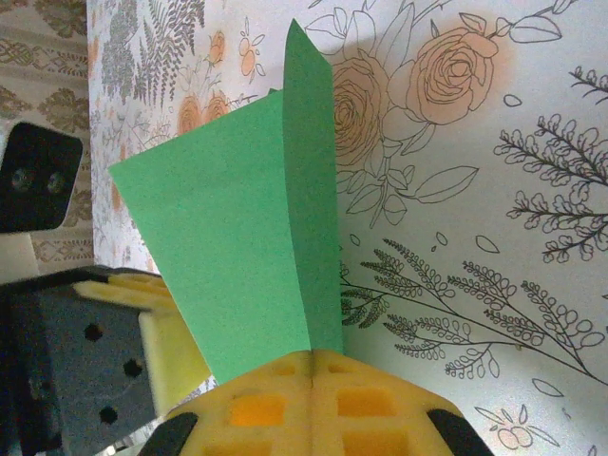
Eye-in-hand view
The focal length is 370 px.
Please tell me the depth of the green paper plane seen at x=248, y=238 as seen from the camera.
Approximately 11.3 centimeters
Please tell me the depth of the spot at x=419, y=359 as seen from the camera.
Approximately 11.6 centimeters
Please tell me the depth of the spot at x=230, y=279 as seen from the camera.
Approximately 11.8 centimeters
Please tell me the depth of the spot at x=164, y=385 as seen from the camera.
Approximately 12.2 centimeters
